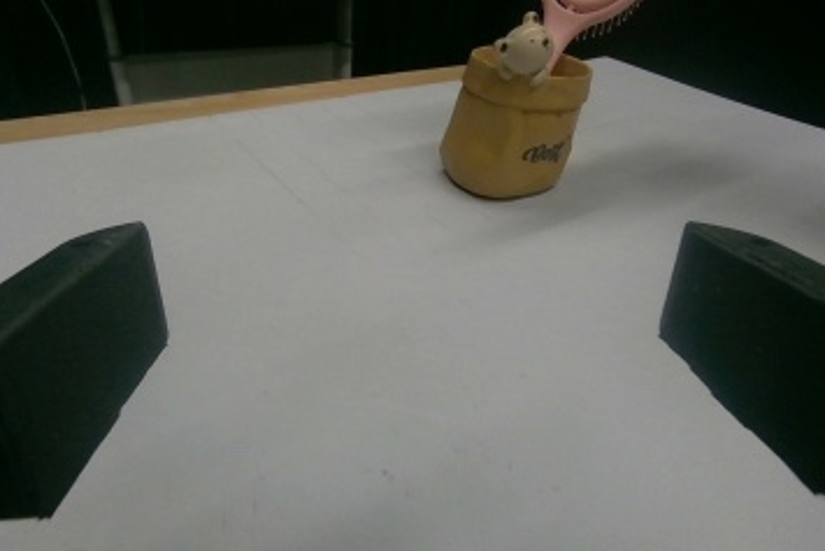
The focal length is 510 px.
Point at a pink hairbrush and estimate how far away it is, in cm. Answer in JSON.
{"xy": [577, 17], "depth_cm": 26.8}
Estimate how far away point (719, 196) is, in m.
0.36
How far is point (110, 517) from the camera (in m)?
0.14
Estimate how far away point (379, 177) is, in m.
0.34
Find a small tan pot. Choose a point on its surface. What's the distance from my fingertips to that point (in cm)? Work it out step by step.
Where the fingertips would meet: pixel (411, 250), depth ≈ 10.8 cm
Small tan pot: pixel (505, 147), depth ≈ 30.0 cm
Forward = object depth - fingertip depth = 30.0 - 10.8 = 19.2 cm
Right of the fingertips ≈ 6.5 cm
Down from the fingertips ≈ -7.0 cm
Total distance = √(forward² + right² + down²) = √(19.2² + 6.5² + (-7.0)²) = 21.4 cm
